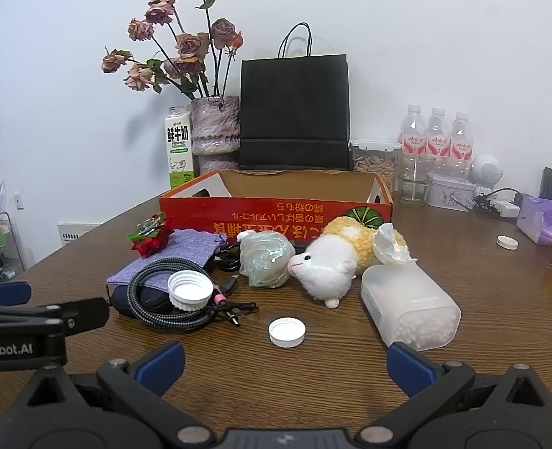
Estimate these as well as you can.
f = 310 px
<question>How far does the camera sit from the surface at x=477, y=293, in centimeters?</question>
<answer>30.0 centimeters</answer>
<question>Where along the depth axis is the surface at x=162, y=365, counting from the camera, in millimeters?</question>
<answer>100 millimeters</answer>
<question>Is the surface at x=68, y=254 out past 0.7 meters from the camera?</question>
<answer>nope</answer>
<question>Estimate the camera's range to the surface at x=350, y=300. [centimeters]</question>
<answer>30.3 centimeters</answer>
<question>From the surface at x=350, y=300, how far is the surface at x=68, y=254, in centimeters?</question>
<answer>46.5 centimeters</answer>
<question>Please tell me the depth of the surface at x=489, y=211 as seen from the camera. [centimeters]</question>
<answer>60.5 centimeters</answer>
